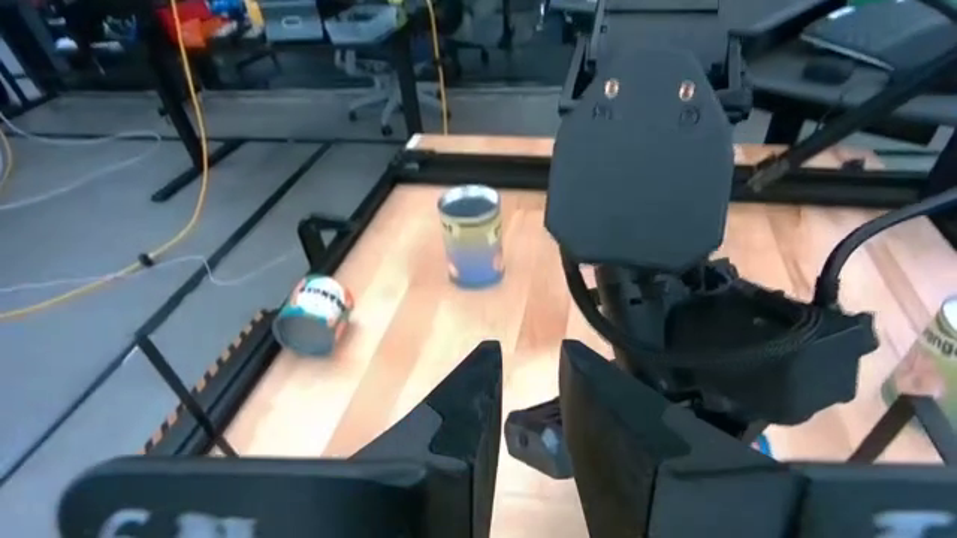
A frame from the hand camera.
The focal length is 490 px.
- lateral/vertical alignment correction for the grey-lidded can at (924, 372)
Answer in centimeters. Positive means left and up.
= [-32.7, -14.1]
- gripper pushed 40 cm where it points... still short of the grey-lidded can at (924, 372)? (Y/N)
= N
